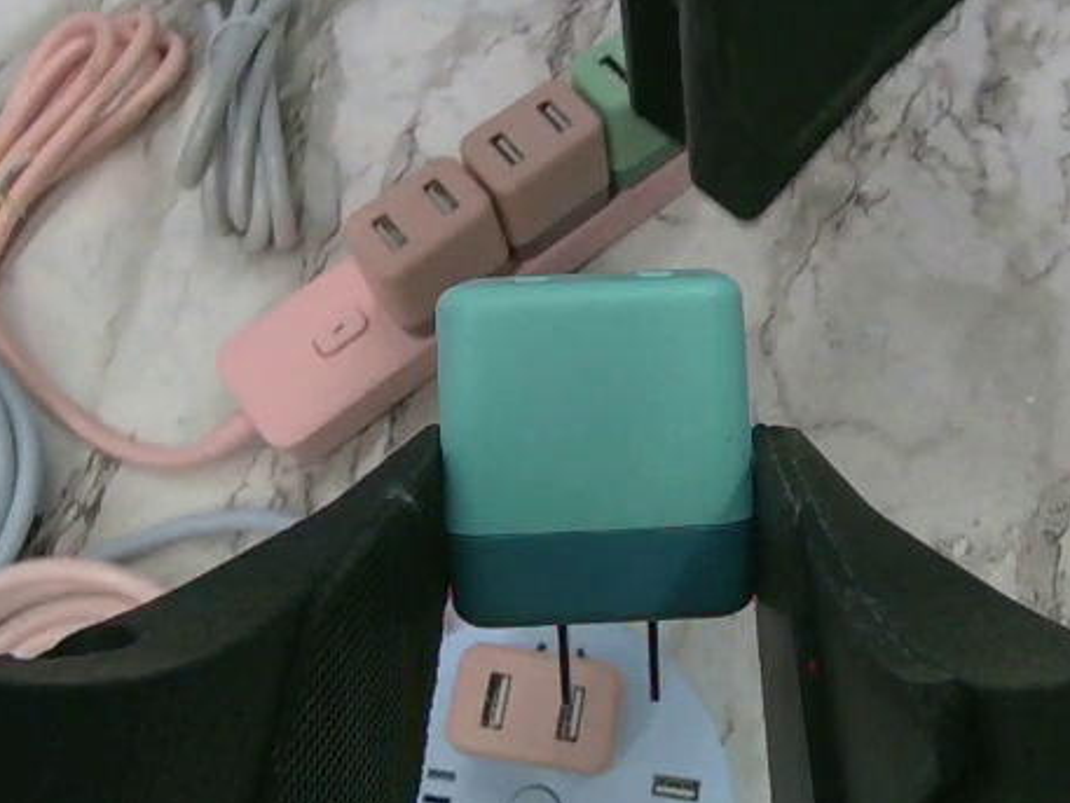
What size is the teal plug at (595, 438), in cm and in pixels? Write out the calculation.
Actual size: about 4.4 cm
Edges: (588, 277), (604, 620)
Size in the image = sqrt((604 - 588)^2 + (620 - 277)^2) = 343 px
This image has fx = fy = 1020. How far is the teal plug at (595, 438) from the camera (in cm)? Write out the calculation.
Distance = focal length * actual size / size in the image = 1020 * 4.4 / 343 = 13.1 cm
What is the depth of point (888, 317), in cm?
35.9
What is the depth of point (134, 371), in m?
0.349
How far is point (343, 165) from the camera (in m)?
0.382
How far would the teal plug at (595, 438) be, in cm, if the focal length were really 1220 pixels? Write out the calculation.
Distance = focal length * actual size / size in the image = 1220 * 4.4 / 343 = 15.7 cm
